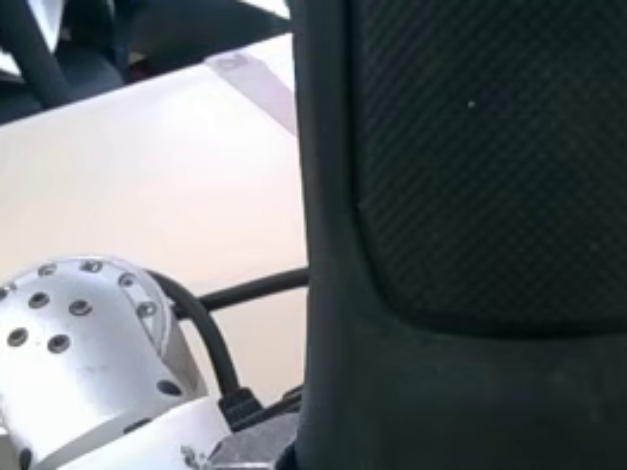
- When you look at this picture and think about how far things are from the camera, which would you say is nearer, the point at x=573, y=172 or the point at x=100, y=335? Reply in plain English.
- The nearer one is the point at x=573, y=172.
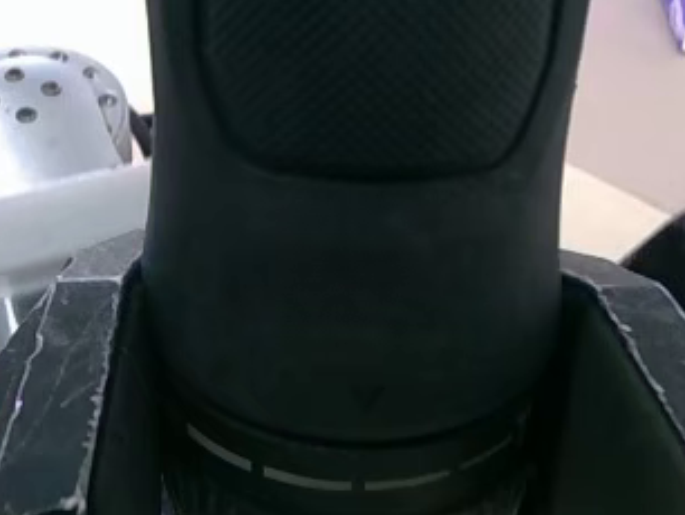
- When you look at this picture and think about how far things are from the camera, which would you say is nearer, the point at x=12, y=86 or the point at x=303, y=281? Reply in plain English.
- The nearer one is the point at x=303, y=281.
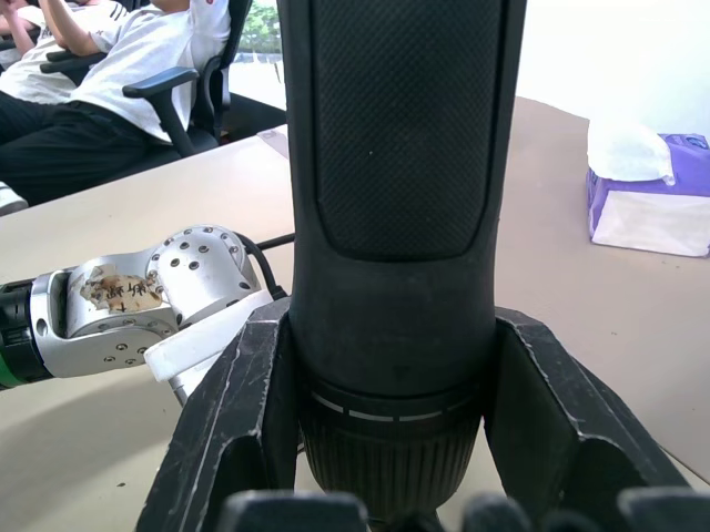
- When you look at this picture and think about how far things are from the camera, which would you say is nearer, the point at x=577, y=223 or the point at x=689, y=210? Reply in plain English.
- The nearer one is the point at x=689, y=210.
